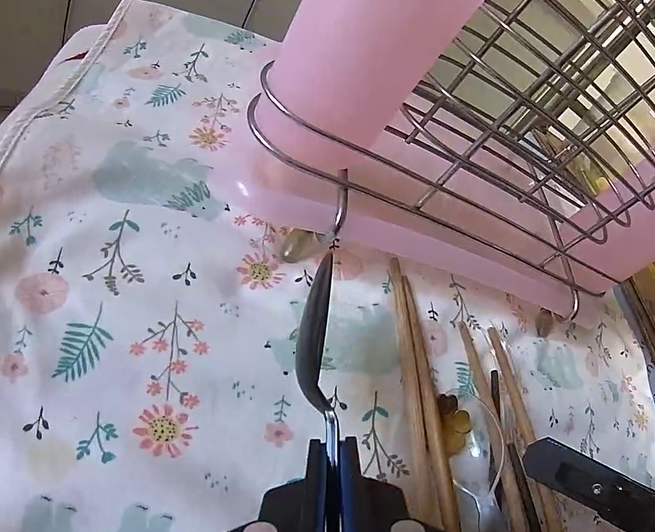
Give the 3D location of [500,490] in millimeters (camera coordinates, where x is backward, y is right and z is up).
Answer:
(-164, 82, -102)

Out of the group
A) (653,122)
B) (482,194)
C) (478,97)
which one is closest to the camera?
(482,194)

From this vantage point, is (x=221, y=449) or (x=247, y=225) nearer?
(x=221, y=449)

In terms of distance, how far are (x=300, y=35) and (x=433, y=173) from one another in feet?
0.378

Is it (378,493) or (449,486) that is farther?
(449,486)

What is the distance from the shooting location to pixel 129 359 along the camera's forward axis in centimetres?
13.7

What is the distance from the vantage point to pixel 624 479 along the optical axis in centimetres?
12.0

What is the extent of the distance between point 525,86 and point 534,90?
1.032 m

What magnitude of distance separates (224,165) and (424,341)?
0.138m

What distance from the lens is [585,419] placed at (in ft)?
0.756

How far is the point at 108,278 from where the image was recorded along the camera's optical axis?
15.1 cm

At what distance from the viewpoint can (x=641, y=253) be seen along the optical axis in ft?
0.709

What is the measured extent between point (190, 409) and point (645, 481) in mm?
337

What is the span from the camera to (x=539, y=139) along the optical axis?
1.713ft

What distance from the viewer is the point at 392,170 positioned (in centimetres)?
20.6

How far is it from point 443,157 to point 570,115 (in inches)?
17.42

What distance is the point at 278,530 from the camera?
72 millimetres

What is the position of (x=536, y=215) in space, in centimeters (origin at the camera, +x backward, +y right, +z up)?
(-26.8, 14.5, 4.1)

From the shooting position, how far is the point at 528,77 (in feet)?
3.099

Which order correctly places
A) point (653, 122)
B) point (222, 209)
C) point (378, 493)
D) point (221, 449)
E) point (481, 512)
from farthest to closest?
point (653, 122)
point (222, 209)
point (481, 512)
point (221, 449)
point (378, 493)

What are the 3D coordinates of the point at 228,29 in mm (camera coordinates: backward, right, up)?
(-273, -72, 180)

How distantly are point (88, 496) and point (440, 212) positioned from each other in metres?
0.199

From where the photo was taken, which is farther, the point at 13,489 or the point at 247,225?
the point at 247,225
